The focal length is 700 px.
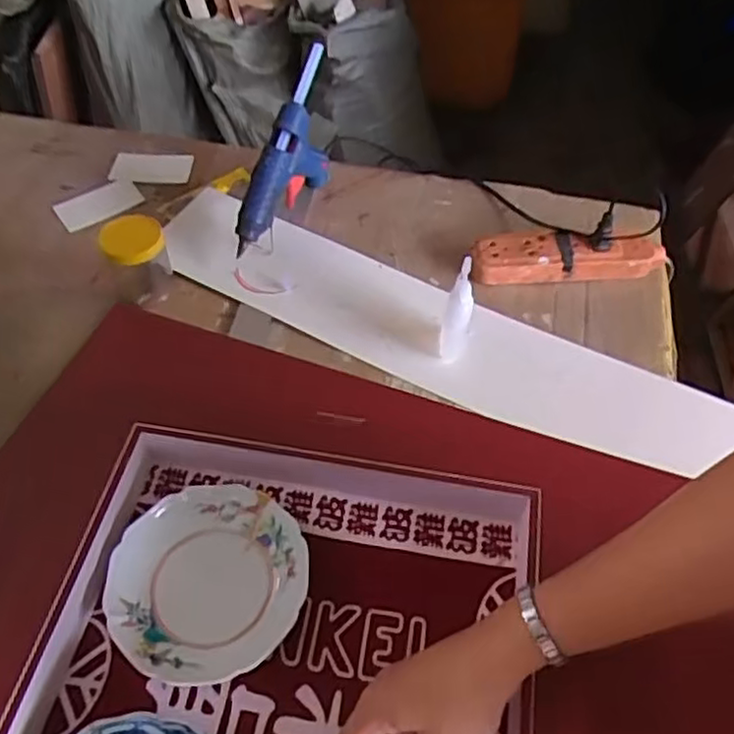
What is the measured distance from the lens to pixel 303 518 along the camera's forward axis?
0.584 m

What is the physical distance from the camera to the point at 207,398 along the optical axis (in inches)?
24.22

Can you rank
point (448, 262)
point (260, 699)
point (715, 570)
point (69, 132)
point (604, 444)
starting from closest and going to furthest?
point (715, 570), point (260, 699), point (604, 444), point (448, 262), point (69, 132)

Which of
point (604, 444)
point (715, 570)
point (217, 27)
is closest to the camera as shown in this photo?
point (715, 570)

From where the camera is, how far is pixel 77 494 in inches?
22.76

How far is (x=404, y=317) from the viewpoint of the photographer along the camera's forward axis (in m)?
0.731

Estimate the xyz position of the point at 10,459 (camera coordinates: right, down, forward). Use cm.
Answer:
(-29.5, 7.7, 57.7)

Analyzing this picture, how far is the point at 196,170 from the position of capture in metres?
0.892

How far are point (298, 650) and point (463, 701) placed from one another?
155 millimetres

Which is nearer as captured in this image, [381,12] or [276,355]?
[276,355]

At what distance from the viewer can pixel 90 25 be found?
1.497 m

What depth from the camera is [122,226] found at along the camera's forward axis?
0.680 meters

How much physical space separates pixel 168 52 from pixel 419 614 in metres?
1.410

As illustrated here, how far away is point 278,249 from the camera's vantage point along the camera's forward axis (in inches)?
30.45

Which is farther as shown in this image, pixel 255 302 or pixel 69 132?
pixel 69 132

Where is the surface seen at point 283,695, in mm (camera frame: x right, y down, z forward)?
(-60, 236, 501)

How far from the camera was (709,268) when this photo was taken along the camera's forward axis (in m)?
1.667

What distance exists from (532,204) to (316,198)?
266mm

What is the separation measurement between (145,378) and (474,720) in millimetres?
379

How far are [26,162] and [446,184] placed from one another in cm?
51.5

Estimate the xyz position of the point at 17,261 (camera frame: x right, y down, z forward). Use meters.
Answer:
(-0.379, -0.115, 0.757)

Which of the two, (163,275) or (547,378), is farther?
(163,275)

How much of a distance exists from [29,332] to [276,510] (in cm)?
34.4
